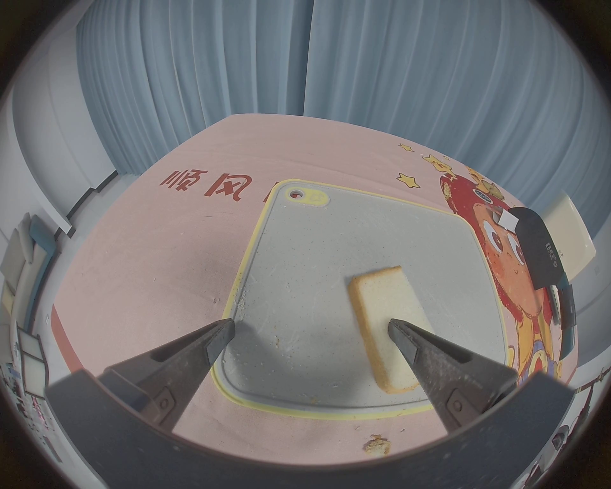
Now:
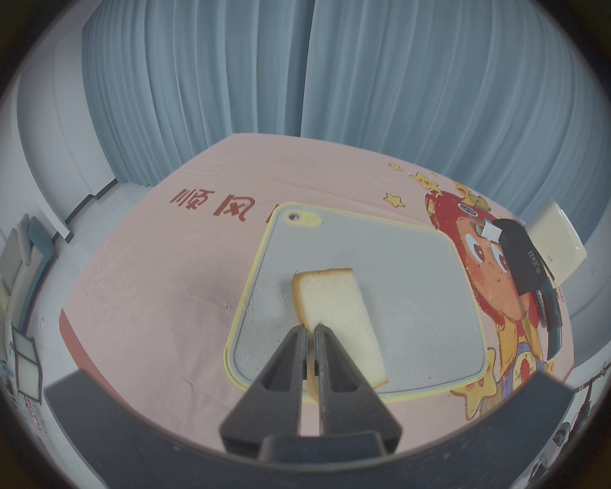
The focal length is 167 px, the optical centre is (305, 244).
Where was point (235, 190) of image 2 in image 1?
[230, 169]
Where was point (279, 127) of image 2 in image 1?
[281, 108]
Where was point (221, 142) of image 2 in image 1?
[218, 123]
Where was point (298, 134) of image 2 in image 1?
[300, 113]
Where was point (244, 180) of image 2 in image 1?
[241, 158]
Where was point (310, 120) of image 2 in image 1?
[313, 102]
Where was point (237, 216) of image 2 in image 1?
[231, 195]
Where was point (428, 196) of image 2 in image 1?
[442, 179]
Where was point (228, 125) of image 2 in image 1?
[227, 108]
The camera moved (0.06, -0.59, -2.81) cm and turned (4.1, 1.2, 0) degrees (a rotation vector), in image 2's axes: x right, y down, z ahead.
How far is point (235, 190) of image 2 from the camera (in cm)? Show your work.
Match in image 1: (230, 169)
Lens distortion: too large to triangulate
Depth by eye ≈ 23.4 cm
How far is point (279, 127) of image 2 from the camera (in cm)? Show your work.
Match in image 1: (281, 108)
Lens distortion: too large to triangulate
Depth by eye ≈ 80.2 cm
